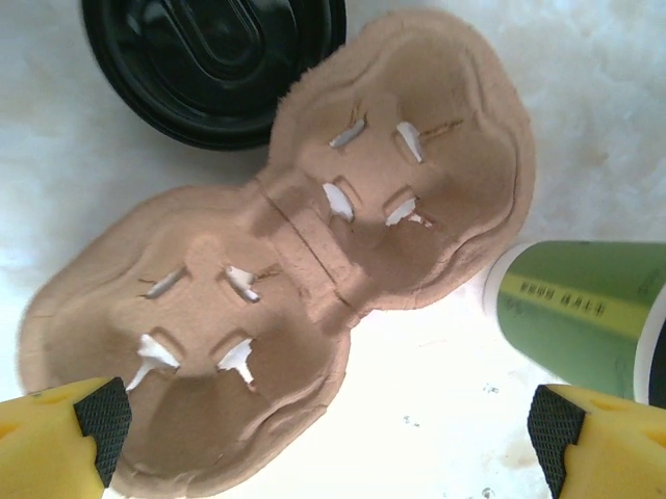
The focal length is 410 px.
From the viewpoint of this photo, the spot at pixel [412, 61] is 7 in away.
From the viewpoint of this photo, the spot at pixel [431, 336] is 9 in away.
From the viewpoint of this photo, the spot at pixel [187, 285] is 7 in away.
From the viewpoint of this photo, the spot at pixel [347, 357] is 7 in away.
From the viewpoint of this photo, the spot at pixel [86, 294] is 5 in away.
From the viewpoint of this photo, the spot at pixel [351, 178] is 8 in away.
